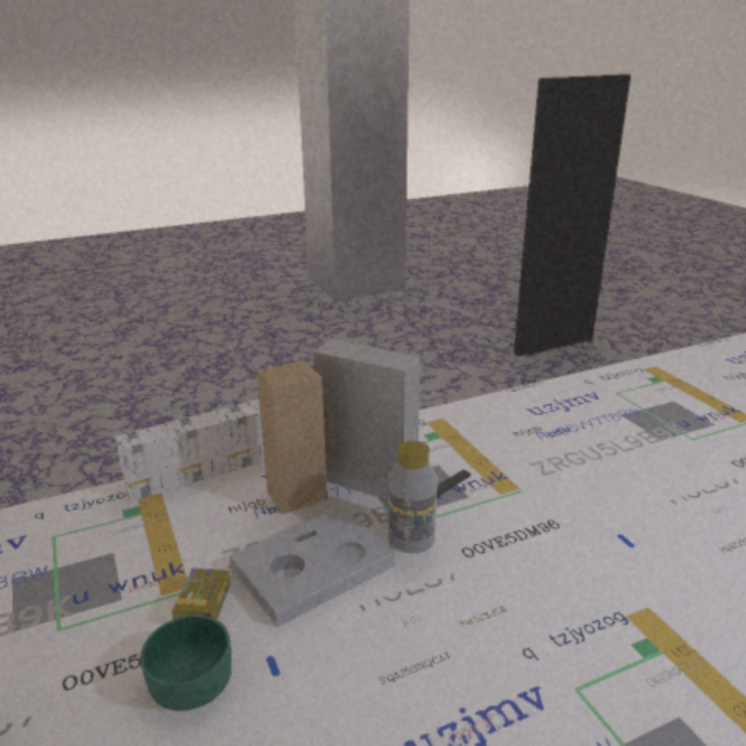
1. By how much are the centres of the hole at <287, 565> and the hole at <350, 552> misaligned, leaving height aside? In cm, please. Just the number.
6.0
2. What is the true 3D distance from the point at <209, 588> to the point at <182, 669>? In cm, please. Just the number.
7.6
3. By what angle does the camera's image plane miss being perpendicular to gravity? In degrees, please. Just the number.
64
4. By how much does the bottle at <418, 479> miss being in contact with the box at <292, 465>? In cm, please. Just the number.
8.5
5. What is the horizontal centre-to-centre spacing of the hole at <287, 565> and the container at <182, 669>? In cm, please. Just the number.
12.6
